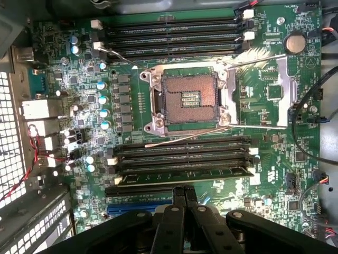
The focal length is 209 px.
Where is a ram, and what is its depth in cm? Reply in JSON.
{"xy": [184, 174], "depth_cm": 21.9}
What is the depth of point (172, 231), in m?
0.083
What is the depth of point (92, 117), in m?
0.225
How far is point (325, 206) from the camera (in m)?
0.241
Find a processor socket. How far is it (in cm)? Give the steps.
Position in the image: (190, 100)
Edges: (163, 101), (217, 98)
Size in the image = √((217 - 163)² + (101 - 98)²) = 54 px
Actual size ≈ 5.7 cm
Distance from the camera = focal length × actual size / size in the image = 209 × 5.7 / 54 = 22.1 cm
